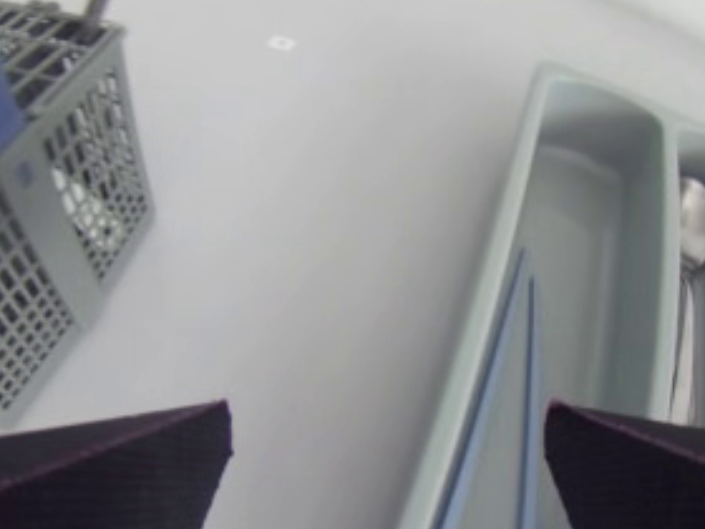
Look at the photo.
For this photo, is the surface at column 293, row 51 or the surface at column 638, row 285 closer to the camera? the surface at column 638, row 285
Quick one: the surface at column 283, row 175 or the surface at column 134, row 308, which is farther out from the camera? the surface at column 283, row 175
What's the as-the-crow-flies distance from the surface at column 638, row 285 to the surface at column 519, row 6? approx. 0.336 metres
Is the surface at column 618, row 472 less than 0.13 metres out from the lens? yep
